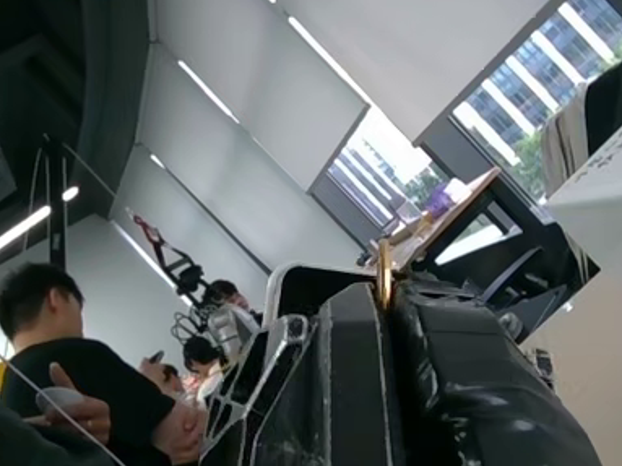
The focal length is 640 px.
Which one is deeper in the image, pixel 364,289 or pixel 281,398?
pixel 364,289
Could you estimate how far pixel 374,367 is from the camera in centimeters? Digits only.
6.5
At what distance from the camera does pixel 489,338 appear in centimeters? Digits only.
7.1
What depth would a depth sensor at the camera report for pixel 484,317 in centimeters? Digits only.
7.7
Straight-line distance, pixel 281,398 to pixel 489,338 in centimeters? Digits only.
2.4
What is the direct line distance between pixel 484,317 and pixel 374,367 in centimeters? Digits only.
1.9
